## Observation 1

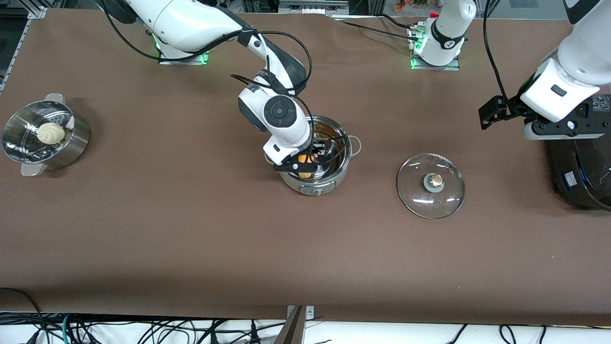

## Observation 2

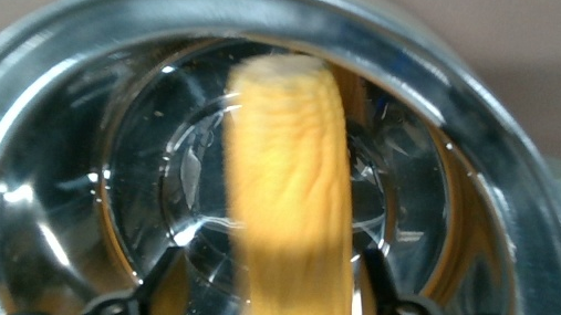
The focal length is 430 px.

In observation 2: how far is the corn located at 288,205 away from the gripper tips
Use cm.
2.6 cm.

